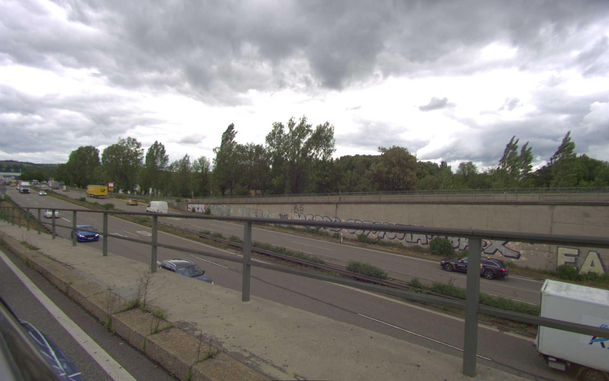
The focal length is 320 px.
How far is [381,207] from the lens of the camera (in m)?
36.7

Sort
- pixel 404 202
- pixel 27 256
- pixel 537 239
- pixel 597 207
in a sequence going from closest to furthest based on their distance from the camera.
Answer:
pixel 27 256, pixel 597 207, pixel 537 239, pixel 404 202

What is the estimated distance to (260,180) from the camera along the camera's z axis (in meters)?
69.6

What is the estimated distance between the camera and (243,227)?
49.5 metres

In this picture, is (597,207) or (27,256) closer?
(27,256)

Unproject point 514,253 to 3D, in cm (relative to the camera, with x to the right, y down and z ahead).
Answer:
(1901, 553, 2809)

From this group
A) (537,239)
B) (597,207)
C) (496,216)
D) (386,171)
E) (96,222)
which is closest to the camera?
(597,207)

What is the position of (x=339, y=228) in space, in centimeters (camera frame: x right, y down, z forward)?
(511, 485, 4055)

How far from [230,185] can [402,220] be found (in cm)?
4864

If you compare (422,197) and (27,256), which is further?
(422,197)

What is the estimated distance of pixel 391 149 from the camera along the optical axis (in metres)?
48.5

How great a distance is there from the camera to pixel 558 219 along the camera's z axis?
1028 inches

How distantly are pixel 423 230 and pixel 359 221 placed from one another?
25.8 feet

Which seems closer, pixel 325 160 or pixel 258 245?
pixel 258 245

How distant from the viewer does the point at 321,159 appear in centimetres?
5627

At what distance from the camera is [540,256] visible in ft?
88.1

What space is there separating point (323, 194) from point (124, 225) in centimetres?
3116

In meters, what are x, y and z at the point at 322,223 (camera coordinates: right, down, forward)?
(3.07, 4.42, 42.32)

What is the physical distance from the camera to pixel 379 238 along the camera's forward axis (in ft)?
121

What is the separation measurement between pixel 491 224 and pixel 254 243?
22.0 metres

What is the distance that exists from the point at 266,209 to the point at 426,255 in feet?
84.6

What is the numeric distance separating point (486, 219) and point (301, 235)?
2175cm

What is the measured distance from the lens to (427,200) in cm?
3954
